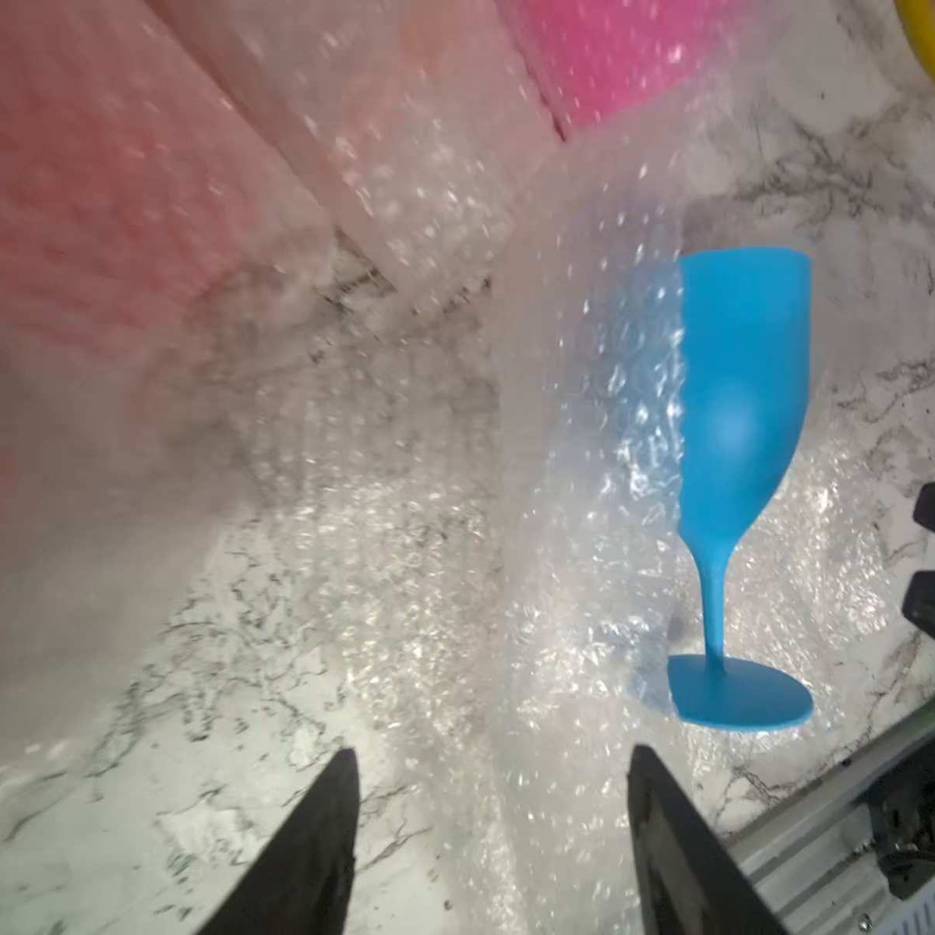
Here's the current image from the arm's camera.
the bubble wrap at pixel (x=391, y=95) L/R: left
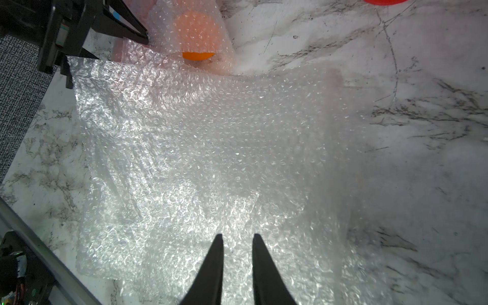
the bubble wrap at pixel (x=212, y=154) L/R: left
